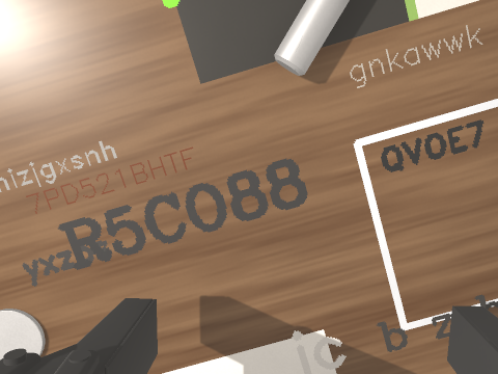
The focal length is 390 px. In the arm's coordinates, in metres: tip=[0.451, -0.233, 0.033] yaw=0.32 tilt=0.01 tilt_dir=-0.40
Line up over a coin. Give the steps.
Coin: at (9, 334)
Spot straight below the gripper: (299, 298)
Error right in the picture ≈ -0.114 m
Error up in the picture ≈ -0.017 m
Picture right, in the arm's axes = (cos(yaw), sin(yaw)) = (cos(0.32), sin(0.32)) = (0.949, 0.315)
Picture up, in the arm's axes = (-sin(yaw), cos(yaw)) = (-0.315, 0.949)
Move = error right * picture right + error up * picture up = -0.114 * (0.949, 0.315) + (-0.017) * (-0.315, 0.949) = (-0.103, -0.052) m
Target = tip + move = (0.451, -0.233) + (-0.103, -0.052) = (0.348, -0.285) m
Distance to move = sqrt((-0.103)^2 + (-0.052)^2) = 0.115 m
Lined up already (within 0.02 m)? 0.115 >= 0.02, so no
